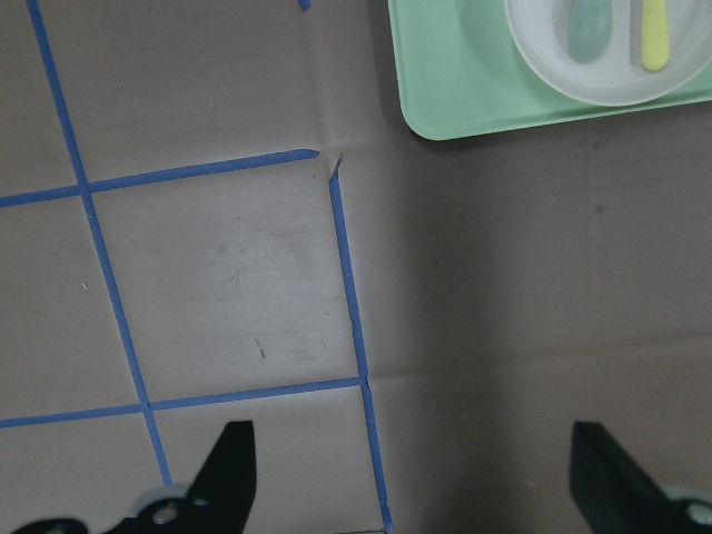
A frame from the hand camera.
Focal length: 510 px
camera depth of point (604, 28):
44.6 cm
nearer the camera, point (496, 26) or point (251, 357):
point (496, 26)
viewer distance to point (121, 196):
49.8 cm
